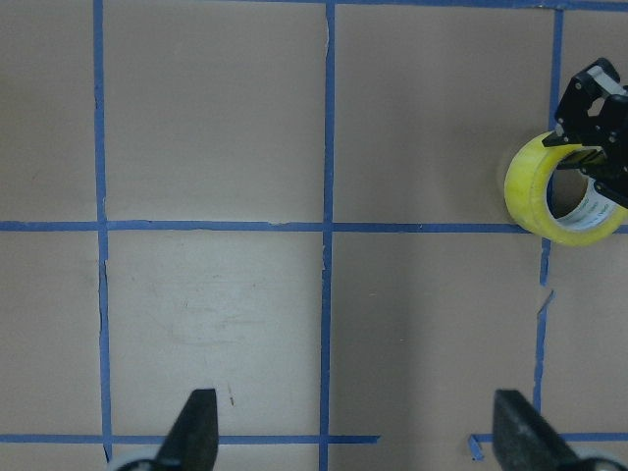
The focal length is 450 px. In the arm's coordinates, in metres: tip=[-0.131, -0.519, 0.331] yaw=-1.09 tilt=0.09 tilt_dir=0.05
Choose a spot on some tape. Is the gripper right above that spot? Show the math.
Tape: at (596, 218)
Going straight down, the gripper lands at: (319, 280)
Offset right in the image ≈ 0.279 m
Offset up in the image ≈ 0.061 m
Image right, in the arm's axes = (cos(yaw), sin(yaw)) = (cos(-1.09), sin(-1.09)) = (0.462, -0.887)
Image up, in the arm's axes = (-sin(yaw), cos(yaw)) = (0.887, 0.462)
Move = offset right × image right + offset up × image up = 0.279 × (0.462, -0.887) + 0.061 × (0.887, 0.462) = (0.183, -0.219) m
New position = tip + move = (-0.131, -0.519) + (0.183, -0.219) = (0.052, -0.738) m
Length of the move = √(0.183² + (-0.219)²) = 0.285 m
Lined up (within 0.02 m)? 0.285 ≥ 0.02, so no
